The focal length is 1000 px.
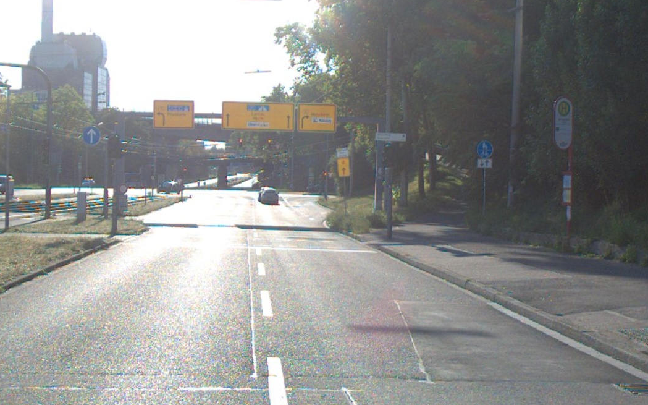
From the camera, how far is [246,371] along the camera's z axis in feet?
27.8

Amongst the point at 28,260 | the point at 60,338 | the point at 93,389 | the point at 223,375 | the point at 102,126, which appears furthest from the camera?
the point at 102,126

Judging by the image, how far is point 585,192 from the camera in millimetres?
28434

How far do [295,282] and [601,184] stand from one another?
12.5 metres

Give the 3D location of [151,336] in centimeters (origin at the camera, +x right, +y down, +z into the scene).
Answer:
(-176, 130, 1018)

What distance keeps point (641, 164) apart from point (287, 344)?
60.4 ft

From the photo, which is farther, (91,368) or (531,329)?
(531,329)

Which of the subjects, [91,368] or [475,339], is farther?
[475,339]

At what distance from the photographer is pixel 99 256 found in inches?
846

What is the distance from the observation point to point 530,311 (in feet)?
43.4

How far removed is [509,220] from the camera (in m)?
32.6

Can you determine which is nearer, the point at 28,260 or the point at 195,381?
the point at 195,381

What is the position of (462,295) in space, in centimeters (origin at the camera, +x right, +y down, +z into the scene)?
(215, 138, 1550)

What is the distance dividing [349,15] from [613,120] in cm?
3648

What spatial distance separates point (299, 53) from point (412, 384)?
56317 millimetres

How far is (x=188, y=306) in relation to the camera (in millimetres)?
12842

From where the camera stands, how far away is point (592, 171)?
90.6ft

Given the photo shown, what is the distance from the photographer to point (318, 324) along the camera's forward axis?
11449 mm

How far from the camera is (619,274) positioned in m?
16.9

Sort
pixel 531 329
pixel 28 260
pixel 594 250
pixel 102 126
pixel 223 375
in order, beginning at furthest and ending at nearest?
pixel 102 126 > pixel 594 250 > pixel 28 260 > pixel 531 329 > pixel 223 375

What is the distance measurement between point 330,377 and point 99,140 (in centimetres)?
2533

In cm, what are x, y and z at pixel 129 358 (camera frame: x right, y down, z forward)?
(-173, 133, 889)

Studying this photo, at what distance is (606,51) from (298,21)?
4021 cm
